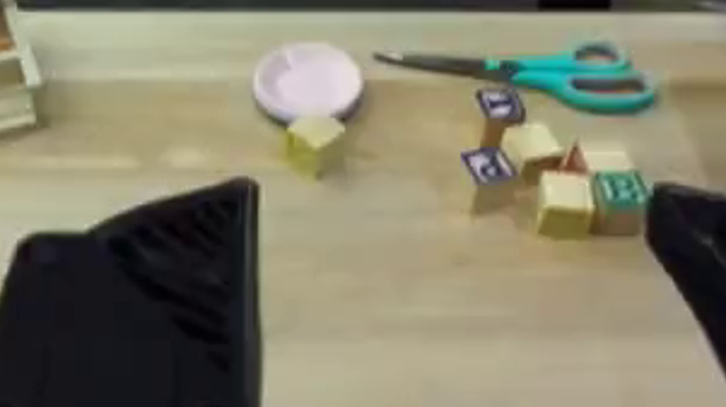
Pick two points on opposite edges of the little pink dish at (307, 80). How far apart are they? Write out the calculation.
Real size ≈ 8.1 cm
Edge pixels: (254, 83), (363, 83)
Apparent size = 363 - 254 = 109 px
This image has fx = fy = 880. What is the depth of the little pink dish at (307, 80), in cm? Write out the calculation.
Depth = focal length × real size / apparent size = 880 × 8.1 / 109 = 65.4 cm
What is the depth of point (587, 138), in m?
0.63
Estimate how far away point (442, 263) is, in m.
0.55
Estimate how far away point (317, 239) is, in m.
0.57
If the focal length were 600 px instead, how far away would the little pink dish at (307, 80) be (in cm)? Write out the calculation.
Depth = focal length × real size / apparent size = 600 × 8.1 / 109 = 44.6 cm
